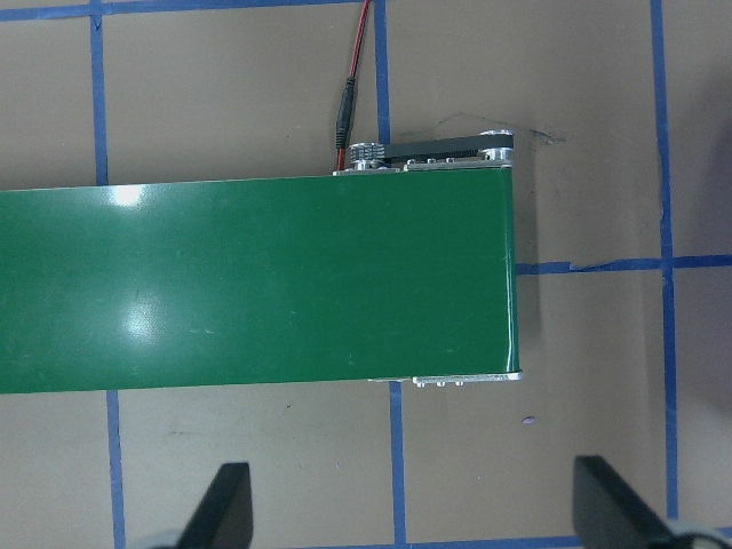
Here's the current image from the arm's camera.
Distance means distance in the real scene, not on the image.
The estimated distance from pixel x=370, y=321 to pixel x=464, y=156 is 140 millimetres.
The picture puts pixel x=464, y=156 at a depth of 388 millimetres.
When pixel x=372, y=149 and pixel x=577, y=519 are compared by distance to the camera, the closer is pixel x=577, y=519.
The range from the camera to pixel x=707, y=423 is 456 millimetres.
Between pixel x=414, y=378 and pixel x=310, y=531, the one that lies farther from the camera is pixel x=310, y=531.
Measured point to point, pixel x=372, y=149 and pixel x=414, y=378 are 173 millimetres apart.
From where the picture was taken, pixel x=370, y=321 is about 383 millimetres away.
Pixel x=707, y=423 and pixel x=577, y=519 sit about 396 millimetres from each other.
